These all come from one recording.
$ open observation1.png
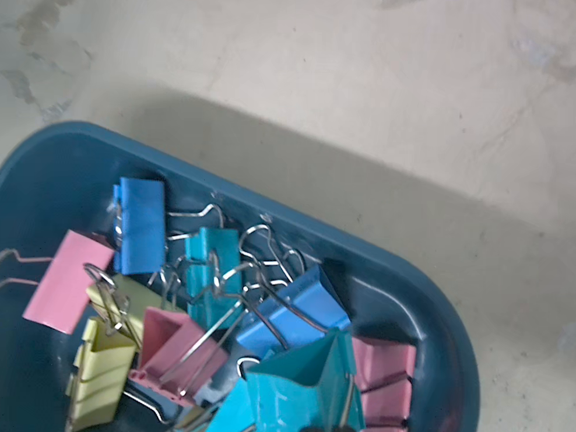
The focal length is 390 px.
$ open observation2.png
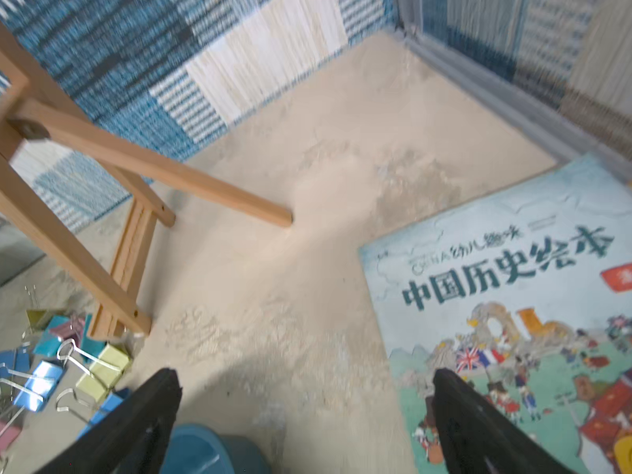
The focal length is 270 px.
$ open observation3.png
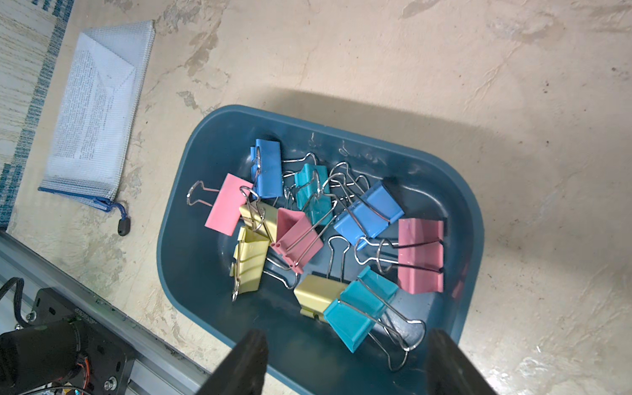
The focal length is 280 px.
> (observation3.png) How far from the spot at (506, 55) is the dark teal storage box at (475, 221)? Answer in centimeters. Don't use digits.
Fifteen centimetres
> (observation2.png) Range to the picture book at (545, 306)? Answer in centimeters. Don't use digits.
Nineteen centimetres
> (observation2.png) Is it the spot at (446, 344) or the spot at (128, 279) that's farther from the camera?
The spot at (128, 279)
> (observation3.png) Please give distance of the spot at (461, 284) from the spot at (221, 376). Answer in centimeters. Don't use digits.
Fourteen centimetres
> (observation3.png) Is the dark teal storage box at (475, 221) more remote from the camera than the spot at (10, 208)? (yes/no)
No
